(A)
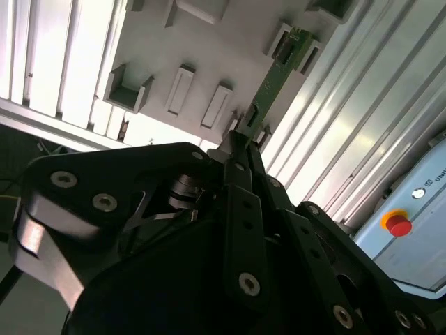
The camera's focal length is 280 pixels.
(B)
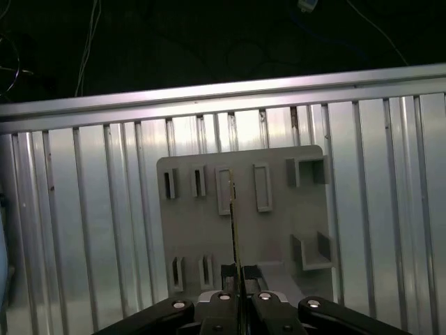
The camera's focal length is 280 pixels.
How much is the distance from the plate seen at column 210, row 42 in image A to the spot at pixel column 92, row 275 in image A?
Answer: 283 millimetres
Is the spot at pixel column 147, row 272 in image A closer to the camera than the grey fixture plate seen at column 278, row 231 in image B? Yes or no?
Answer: yes
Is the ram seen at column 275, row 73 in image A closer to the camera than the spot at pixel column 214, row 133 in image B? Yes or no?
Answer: yes
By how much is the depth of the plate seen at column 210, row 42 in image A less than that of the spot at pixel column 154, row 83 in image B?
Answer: 857 millimetres
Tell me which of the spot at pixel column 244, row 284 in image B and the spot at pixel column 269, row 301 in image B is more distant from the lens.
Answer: the spot at pixel column 244, row 284 in image B
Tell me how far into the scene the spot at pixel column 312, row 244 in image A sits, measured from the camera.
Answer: 88 millimetres
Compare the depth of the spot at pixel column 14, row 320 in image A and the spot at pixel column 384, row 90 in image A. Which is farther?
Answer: the spot at pixel column 14, row 320 in image A
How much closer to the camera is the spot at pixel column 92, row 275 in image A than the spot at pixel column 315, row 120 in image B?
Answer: 285 millimetres
